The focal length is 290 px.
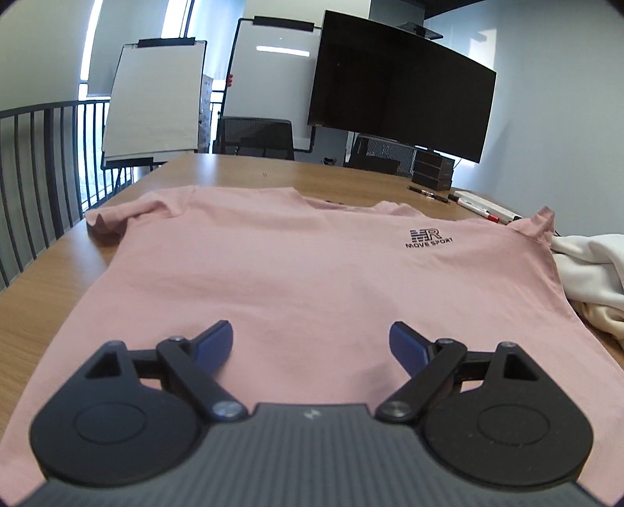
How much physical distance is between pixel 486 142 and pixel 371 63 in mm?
1158

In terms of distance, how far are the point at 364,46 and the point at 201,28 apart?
237.5cm

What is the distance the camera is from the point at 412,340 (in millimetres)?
111

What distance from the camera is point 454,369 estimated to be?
78 mm

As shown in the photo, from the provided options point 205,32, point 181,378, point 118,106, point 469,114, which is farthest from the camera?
point 205,32

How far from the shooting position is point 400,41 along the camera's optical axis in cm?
119.9

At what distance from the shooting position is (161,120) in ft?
3.80

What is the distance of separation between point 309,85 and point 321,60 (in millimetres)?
166

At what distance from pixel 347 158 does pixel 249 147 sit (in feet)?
1.81

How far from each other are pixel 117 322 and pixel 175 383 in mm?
125

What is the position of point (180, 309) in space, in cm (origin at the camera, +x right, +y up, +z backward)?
(-9.2, -3.8, -17.9)

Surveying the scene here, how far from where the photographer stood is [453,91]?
1.37m

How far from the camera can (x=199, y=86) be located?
3.987 feet

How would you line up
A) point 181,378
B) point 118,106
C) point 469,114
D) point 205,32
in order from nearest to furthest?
1. point 181,378
2. point 118,106
3. point 469,114
4. point 205,32

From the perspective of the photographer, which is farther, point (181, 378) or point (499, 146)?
point (499, 146)

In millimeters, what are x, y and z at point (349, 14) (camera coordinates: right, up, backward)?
(171, 1235, -1106)

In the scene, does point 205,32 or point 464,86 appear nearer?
point 464,86

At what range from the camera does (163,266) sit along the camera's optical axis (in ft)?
0.70

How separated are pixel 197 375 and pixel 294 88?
154.6 centimetres

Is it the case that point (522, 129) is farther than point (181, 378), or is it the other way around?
point (522, 129)

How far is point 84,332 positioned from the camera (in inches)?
5.55

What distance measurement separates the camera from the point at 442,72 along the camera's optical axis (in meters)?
1.30

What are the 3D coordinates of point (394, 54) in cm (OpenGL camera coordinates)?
(41.2, 106.1, -123.2)
